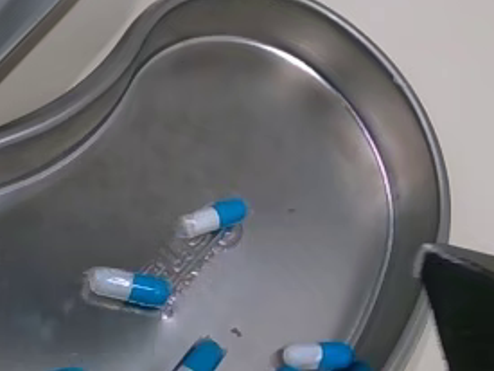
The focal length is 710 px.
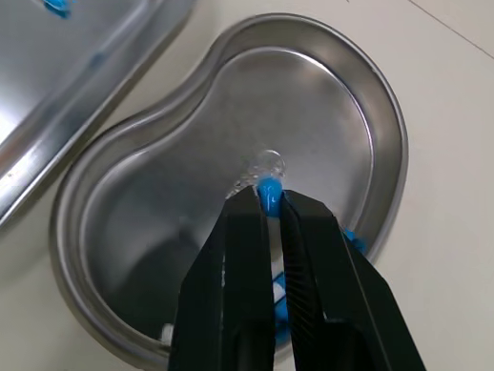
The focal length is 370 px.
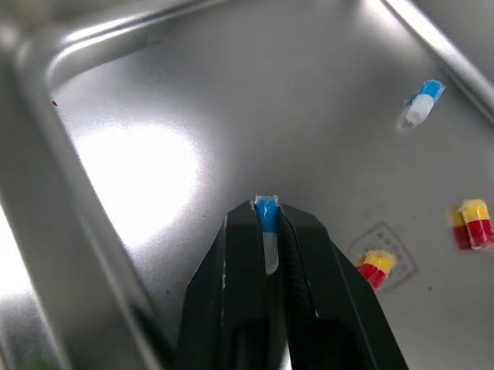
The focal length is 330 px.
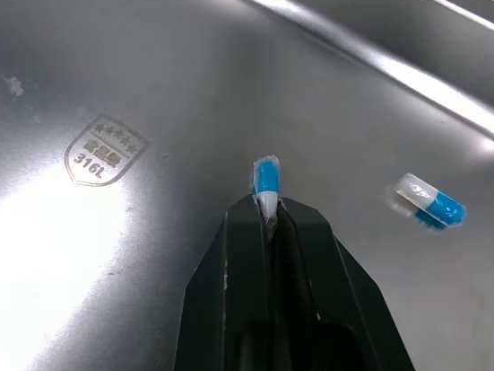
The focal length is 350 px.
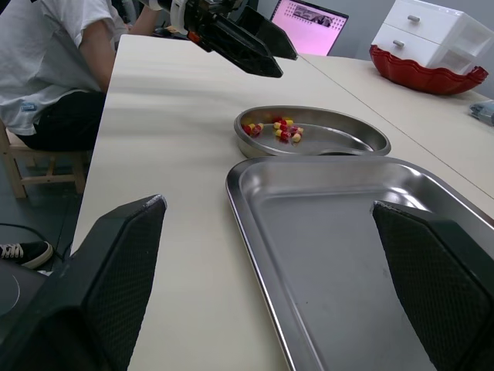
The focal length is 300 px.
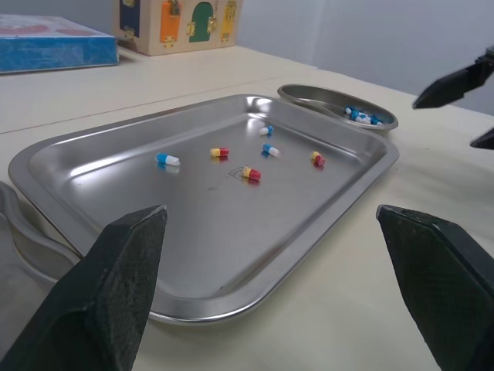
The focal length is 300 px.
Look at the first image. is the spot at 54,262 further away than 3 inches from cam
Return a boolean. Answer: true
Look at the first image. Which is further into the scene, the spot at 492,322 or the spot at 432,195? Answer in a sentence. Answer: The spot at 432,195 is farther.
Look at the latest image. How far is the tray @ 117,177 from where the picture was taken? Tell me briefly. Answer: About 10 inches from the camera.
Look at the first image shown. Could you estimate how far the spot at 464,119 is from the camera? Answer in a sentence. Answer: The spot at 464,119 sits about 10 inches away.
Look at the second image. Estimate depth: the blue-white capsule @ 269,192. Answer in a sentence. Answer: I'd say 4 inches.
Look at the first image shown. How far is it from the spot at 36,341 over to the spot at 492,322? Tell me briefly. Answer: Best guess: 5 inches.
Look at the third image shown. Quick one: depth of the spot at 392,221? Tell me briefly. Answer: Approximately 5 inches.
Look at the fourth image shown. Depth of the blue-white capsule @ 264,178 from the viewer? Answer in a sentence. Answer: I'd estimate 4 inches.
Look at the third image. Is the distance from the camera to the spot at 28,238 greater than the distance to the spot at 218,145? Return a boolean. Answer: false
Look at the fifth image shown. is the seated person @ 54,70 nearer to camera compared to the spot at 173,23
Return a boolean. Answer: false
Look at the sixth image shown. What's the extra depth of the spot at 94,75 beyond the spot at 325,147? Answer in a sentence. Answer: Depth difference is 5 inches.
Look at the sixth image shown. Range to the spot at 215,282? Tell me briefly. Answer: Close to 7 inches.
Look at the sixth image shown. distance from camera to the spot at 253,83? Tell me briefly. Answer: Somewhere near 21 inches.
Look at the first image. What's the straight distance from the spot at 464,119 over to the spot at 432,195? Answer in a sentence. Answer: It comes to 2 inches.
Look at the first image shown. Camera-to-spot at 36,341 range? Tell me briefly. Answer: Maybe 7 inches.
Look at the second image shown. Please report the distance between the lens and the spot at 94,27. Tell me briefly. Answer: 7 inches from the camera.
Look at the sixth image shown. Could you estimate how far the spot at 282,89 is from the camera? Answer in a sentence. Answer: Its depth is about 18 inches.
